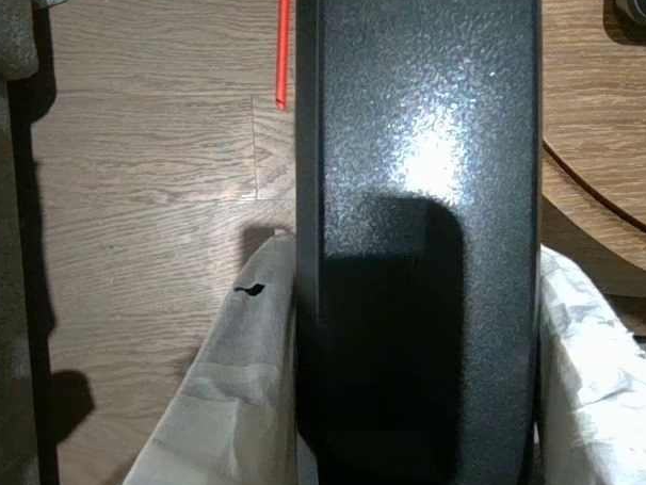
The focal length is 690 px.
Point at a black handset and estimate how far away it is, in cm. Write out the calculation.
Location: (415, 116)
Edge pixels: (296, 273), (536, 273)
Size in pixels = 536 - 296 = 240 px
Actual size ≈ 3.9 cm
Depth = focal length × actual size / size in pixels = 690 × 3.9 / 240 = 11.2 cm
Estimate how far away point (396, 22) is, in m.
0.11
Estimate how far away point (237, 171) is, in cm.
87.6
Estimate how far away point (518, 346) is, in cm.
11.0
